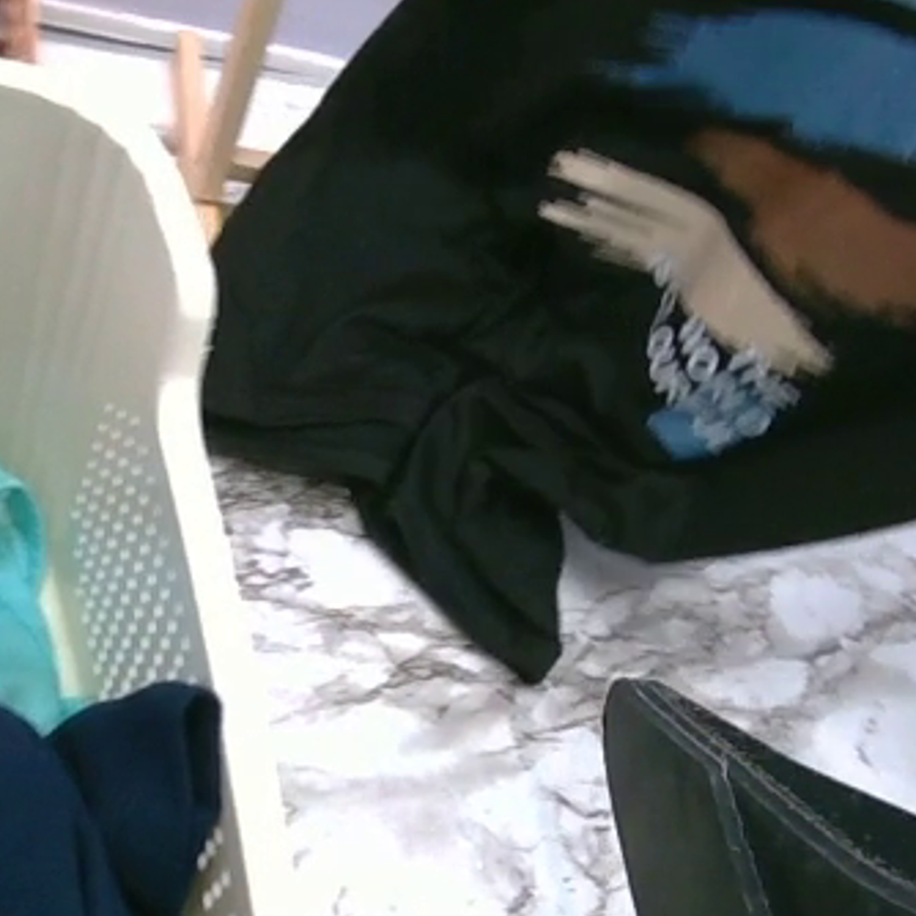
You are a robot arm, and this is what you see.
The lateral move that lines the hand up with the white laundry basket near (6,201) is 9.0 centimetres left.
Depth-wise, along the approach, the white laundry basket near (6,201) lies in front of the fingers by 20.7 centimetres.
